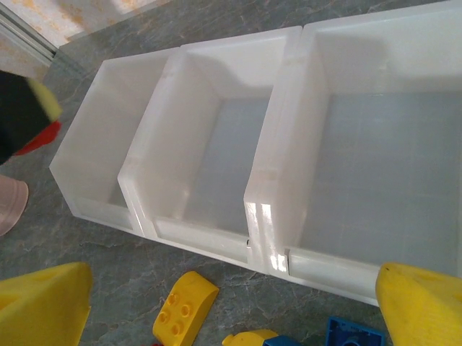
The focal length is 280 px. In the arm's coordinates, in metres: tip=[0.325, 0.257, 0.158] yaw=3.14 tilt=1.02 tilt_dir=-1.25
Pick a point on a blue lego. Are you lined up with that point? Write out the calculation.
Blue lego: pixel (343, 333)
Going straight down, the gripper lands at: (323, 298)
Gap right in the image ≈ 0.013 m
Gap up in the image ≈ -0.022 m
Image right, in the arm's axes = (cos(yaw), sin(yaw)) = (cos(3.14), sin(3.14)) = (-1.000, 0.002)
Image up, in the arm's axes = (-sin(yaw), cos(yaw)) = (-0.002, -1.000)
Move = gap right × image right + gap up × image up = 0.013 × (-1.000, 0.002) + (-0.022) × (-0.002, -1.000) = (-0.013, 0.022) m
New position = tip + move = (0.325, 0.257) + (-0.013, 0.022) = (0.312, 0.279) m
Length of the move = √((-0.013)² + 0.022²) = 0.026 m
Lined up (within 0.02 m)? 0.026 ≥ 0.02, so no
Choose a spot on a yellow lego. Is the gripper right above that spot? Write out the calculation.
Yellow lego: pixel (191, 297)
Going straight down, the gripper lands at: (323, 298)
Gap right in the image ≈ -0.102 m
Gap up in the image ≈ 0.003 m
Image right, in the arm's axes = (cos(yaw), sin(yaw)) = (cos(3.14), sin(3.14)) = (-1.000, 0.002)
Image up, in the arm's axes = (-sin(yaw), cos(yaw)) = (-0.002, -1.000)
Move = gap right × image right + gap up × image up = -0.102 × (-1.000, 0.002) + 0.003 × (-0.002, -1.000) = (0.102, -0.003) m
New position = tip + move = (0.325, 0.257) + (0.102, -0.003) = (0.427, 0.254) m
Length of the move = √(0.102² + (-0.003)²) = 0.102 m
Lined up (within 0.02 m)? 0.102 ≥ 0.02, so no
